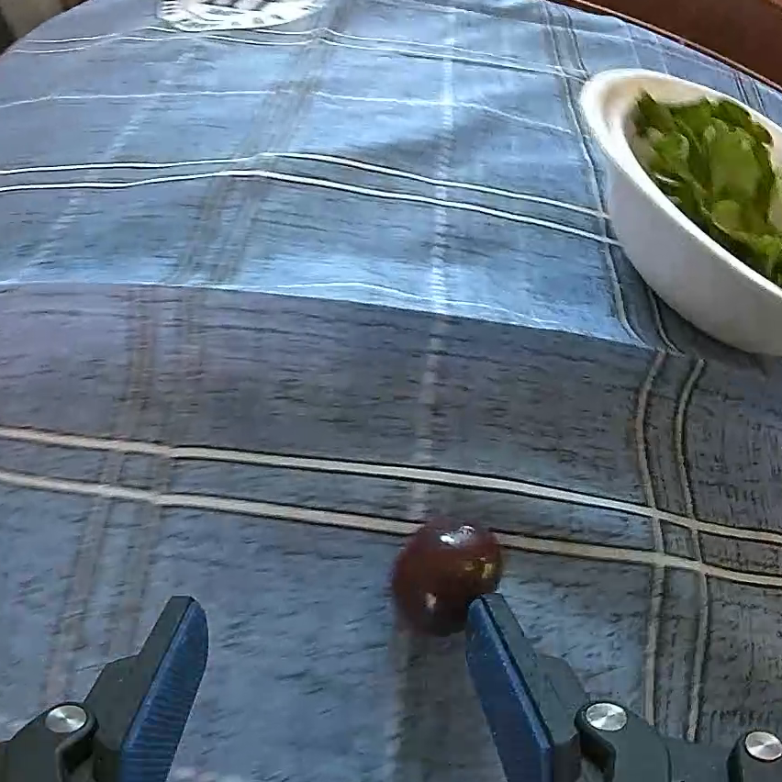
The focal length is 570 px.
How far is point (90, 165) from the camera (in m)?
0.22
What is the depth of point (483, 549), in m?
0.13
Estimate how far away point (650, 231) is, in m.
0.15
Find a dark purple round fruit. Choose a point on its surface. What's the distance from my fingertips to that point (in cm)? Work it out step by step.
Where the fingertips would meet: pixel (334, 608), depth ≈ 13.1 cm
Dark purple round fruit: pixel (452, 561), depth ≈ 12.3 cm
Ahead = object depth - fingertip depth = 12.3 - 13.1 = -0.8 cm
Right of the fingertips ≈ 2.6 cm
Down from the fingertips ≈ -1.2 cm
Distance = sqrt(ahead^2 + right^2 + down^2) = sqrt((-0.8)^2 + 2.6^2 + (-1.2)^2) = 3.0 cm
